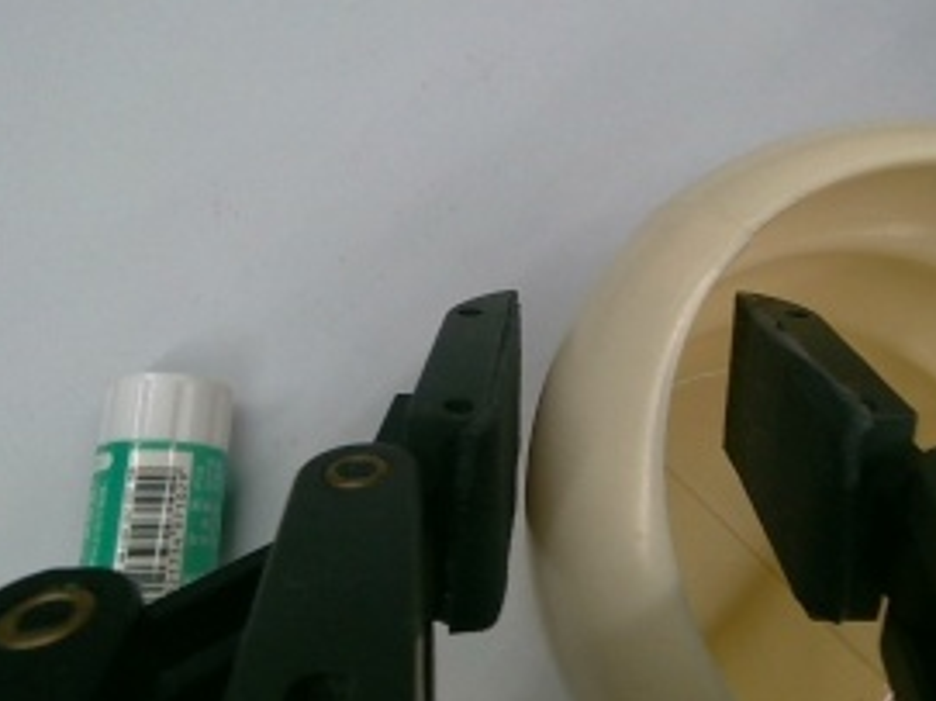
Query: Could you work out the distance between the white cap at (164, 409) and the green glue stick at (160, 488)? [mm] Number only.
Result: 16
Query: Find the true width of the white cap. [mm] Number only.
Result: 14
Query: What depth does the camera see the green glue stick at? [mm] Number only.
Result: 147
Query: In this picture, how far from the camera is the white cap? [mm] Number only.
Result: 152
